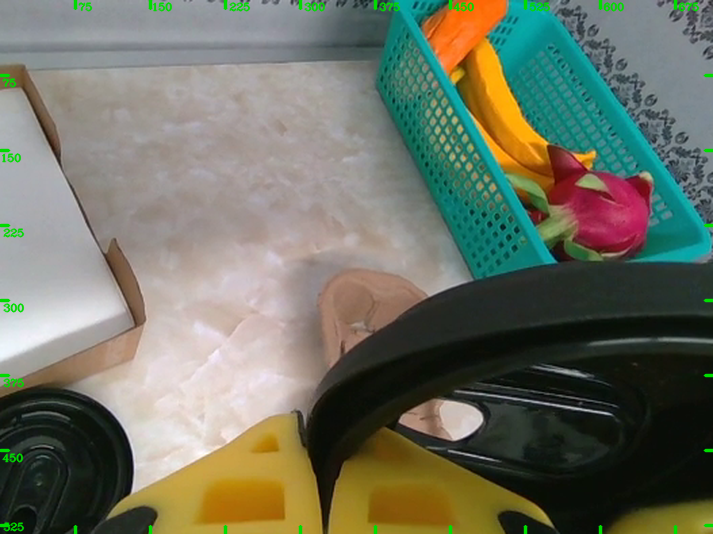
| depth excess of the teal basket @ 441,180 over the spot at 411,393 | 46.1 cm |
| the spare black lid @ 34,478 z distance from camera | 26.8 cm |
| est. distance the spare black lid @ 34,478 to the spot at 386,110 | 47.4 cm |
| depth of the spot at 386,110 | 59.0 cm |
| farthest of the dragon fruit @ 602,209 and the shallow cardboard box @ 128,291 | The dragon fruit |
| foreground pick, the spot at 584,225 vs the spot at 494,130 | The spot at 584,225 |
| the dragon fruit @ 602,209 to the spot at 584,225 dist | 2.3 cm |
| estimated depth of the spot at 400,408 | 6.9 cm |
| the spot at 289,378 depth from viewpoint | 38.6 cm |
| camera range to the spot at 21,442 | 26.9 cm |
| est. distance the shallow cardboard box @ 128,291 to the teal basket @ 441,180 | 32.3 cm |
